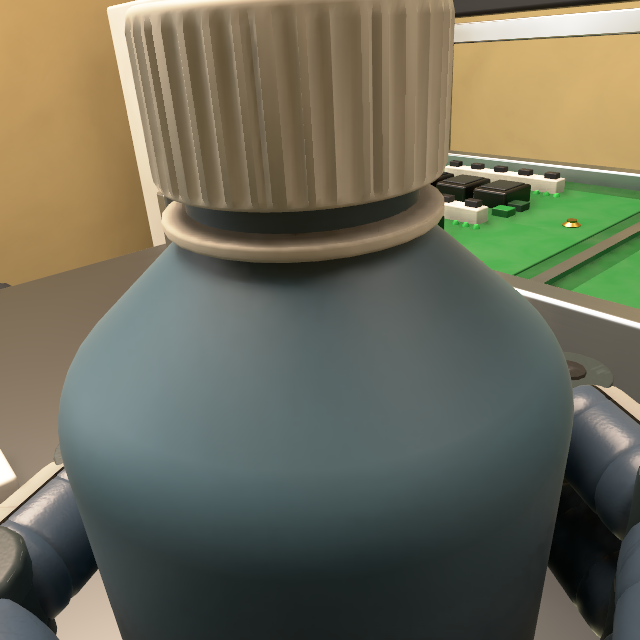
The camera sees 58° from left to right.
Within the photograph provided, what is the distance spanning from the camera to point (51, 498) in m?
0.085

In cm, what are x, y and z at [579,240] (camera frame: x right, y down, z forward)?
(24.6, -7.5, 54.4)

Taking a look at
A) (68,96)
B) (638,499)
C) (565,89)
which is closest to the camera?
(638,499)

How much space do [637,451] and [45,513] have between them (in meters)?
0.082

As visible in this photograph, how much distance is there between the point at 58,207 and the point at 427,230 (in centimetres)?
215.2

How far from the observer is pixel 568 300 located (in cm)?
38.5

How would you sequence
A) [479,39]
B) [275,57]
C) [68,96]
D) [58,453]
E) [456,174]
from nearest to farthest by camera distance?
[275,57]
[58,453]
[456,174]
[479,39]
[68,96]

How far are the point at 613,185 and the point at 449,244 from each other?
0.753 metres

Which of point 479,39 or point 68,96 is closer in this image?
point 479,39

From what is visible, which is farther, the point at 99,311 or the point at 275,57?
the point at 99,311

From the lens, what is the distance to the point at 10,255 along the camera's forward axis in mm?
1920

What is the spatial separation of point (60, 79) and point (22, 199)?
0.409 metres

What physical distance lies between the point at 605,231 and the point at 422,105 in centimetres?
58.5

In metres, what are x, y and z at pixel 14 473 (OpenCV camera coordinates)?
(-0.255, 0.128, 0.479)

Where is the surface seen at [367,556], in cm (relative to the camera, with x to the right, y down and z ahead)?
(0.4, 2.1, 5.1)

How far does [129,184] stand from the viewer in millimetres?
2113

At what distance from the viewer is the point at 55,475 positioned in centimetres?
9.0

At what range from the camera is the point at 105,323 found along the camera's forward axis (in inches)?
2.83

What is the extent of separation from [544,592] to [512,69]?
1827 millimetres

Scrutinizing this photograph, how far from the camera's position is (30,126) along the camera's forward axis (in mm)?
1847

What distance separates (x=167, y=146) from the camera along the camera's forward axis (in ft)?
0.184

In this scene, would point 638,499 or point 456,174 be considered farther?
point 456,174

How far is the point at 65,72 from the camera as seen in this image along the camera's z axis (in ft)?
6.127
